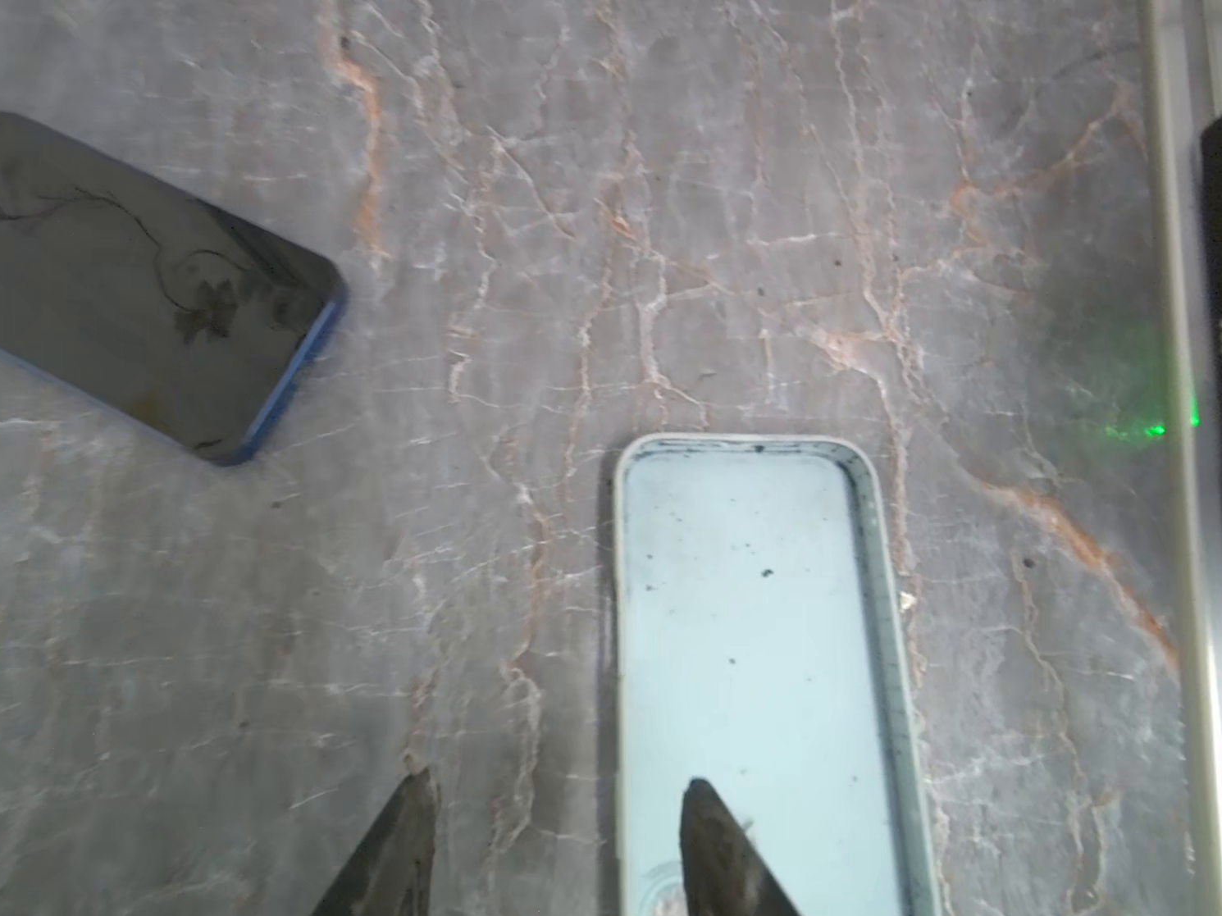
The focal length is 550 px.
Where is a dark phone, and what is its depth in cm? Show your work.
Pixel: (101, 286)
Edges: (53, 377), (159, 179)
Apparent span = √((159 - 53)² + (377 - 179)²) = 225 px
Physical span ≈ 7.0 cm
Depth = focal length × physical span / apparent span = 550 × 7.0 / 225 = 17.1 cm
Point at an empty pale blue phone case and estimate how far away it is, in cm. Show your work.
Pixel: (757, 649)
Edges: (616, 710), (906, 708)
Apparent span = √((906 - 616)² + (710 - 708)²) = 290 px
Physical span ≈ 7.6 cm
Depth = focal length × physical span / apparent span = 550 × 7.6 / 290 = 14.4 cm
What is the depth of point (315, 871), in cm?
13.9
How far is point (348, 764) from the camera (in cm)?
14.5
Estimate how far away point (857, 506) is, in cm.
16.1
